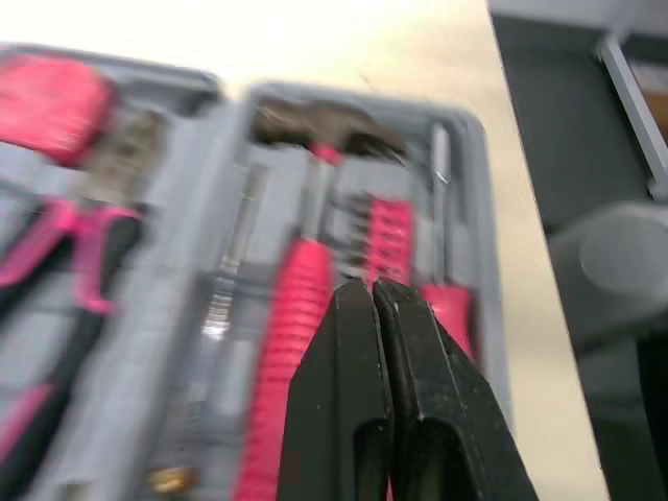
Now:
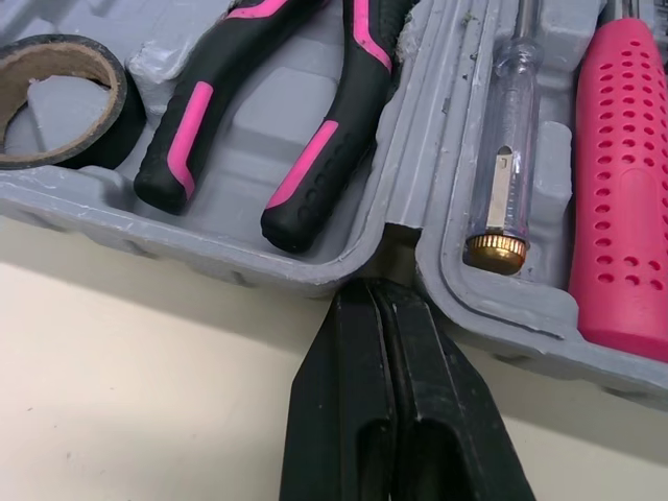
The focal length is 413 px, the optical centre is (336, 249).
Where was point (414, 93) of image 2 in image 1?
[120, 345]
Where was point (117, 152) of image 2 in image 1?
out of view
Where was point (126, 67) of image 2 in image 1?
out of view
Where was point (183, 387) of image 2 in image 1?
out of view
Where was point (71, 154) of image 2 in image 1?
out of view
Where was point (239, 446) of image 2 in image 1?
out of view
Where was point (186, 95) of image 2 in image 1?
out of view
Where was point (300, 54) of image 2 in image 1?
[45, 304]
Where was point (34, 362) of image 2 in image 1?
out of view
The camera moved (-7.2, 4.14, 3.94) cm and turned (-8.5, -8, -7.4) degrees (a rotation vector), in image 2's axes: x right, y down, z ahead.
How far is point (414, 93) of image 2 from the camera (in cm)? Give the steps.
Match in image 1: (120, 345)
Lens distortion: small
With the camera's turn undone = (120, 345) rotated by (8.5, 8, 7.4) degrees = (186, 256)
Shift in x = 186 − 414 = -228 px
Pixels from centre = 186 − 336 = -150 px
Depth = (focal length × move right − pixels from centre × move ahead) / shift = (413 × (-7.2) − (-150) × 3.94) / (-228) = (-2973.6 − (-591)) / (-228) = -2382.6 / (-228) = 10.4 cm
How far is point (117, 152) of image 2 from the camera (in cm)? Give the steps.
Match in image 1: out of view, so can't triangulate
Depth ≈ 10.6 cm
